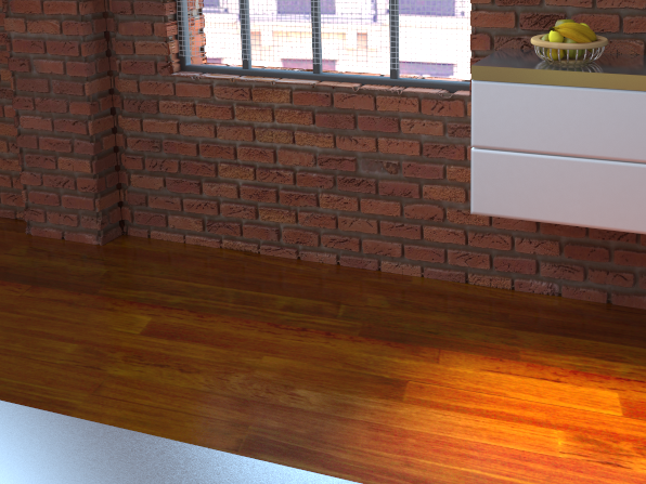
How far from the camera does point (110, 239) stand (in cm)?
403

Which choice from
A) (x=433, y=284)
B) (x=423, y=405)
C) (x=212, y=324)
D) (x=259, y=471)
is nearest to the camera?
(x=259, y=471)

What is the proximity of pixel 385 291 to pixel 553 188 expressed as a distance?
824 mm

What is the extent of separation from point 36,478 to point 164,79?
3.02 metres

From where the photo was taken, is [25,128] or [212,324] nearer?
[212,324]

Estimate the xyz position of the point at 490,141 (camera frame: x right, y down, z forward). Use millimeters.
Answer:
(511, -305, 2877)

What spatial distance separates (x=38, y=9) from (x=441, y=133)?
65.5 inches

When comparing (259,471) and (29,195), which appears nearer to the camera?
(259,471)

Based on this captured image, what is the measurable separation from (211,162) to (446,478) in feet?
5.93

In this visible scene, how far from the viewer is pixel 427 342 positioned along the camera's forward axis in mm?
3052

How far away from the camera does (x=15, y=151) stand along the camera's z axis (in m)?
4.20

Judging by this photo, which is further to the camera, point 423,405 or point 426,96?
point 426,96

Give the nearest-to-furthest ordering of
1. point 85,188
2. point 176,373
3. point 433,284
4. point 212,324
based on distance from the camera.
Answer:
point 176,373 → point 212,324 → point 433,284 → point 85,188

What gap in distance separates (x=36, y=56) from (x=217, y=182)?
874 millimetres

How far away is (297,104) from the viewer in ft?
11.5

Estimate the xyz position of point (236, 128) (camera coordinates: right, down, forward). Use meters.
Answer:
(-0.33, -0.44, 3.67)

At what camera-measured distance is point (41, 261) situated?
12.6 ft

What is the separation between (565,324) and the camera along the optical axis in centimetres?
312

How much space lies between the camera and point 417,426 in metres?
2.61

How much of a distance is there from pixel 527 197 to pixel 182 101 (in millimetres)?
1518

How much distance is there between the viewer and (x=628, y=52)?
2.92m

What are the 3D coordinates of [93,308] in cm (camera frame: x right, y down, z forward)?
(-78, 22, 342)

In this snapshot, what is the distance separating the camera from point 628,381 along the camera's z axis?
276 centimetres
